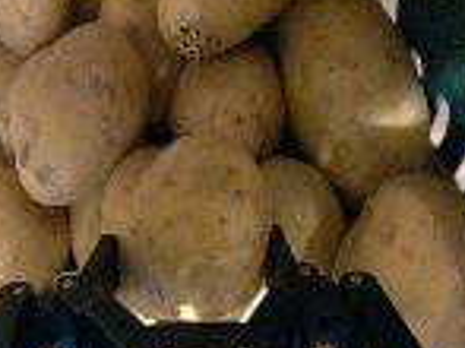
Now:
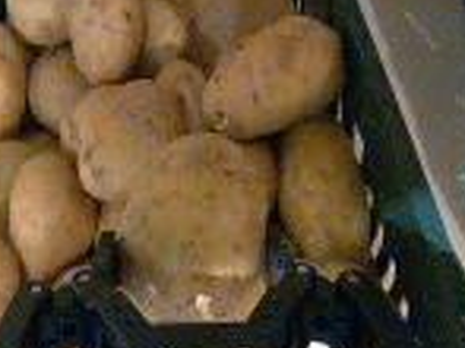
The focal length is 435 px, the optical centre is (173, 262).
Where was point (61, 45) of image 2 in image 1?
out of view
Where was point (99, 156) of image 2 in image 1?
[40, 151]
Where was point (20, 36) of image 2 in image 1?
out of view
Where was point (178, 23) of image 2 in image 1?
out of view
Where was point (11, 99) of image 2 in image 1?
out of view
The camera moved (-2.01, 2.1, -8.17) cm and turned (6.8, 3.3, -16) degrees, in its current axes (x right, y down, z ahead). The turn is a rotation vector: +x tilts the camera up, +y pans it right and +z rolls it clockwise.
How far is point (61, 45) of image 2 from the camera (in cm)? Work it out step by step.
In image 1: out of view, so can't triangulate
Depth: about 43.1 cm
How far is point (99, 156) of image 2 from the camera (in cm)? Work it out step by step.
In image 1: (40, 151)
Lens distortion: too large to triangulate
Depth: about 31.2 cm
